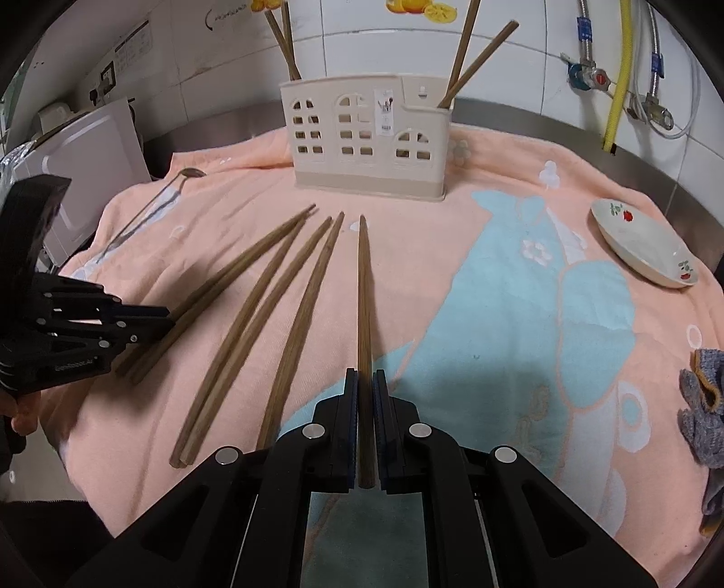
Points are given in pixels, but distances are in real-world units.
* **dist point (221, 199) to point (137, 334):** 25.3 centimeters
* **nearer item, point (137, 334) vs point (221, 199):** point (137, 334)
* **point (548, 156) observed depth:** 28.9 centimeters
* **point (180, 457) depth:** 11.2 centimeters
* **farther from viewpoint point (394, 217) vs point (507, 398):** point (394, 217)
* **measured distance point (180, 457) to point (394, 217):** 26.5 centimeters
